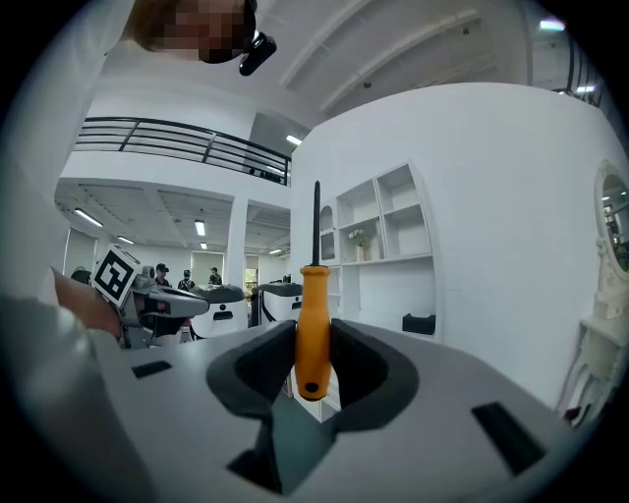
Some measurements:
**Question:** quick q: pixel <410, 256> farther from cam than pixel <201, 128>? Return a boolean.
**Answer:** False

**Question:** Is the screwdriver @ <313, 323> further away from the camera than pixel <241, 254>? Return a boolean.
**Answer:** False

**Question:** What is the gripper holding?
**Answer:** A screwdriver with an orange handle

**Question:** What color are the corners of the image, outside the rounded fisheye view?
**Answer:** Black

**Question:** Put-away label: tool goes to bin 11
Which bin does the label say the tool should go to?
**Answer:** Bin 11

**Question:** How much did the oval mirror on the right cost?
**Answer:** The photo can't show what the mirror cost, so I can't tell.

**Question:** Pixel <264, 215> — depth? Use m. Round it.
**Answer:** 3.1

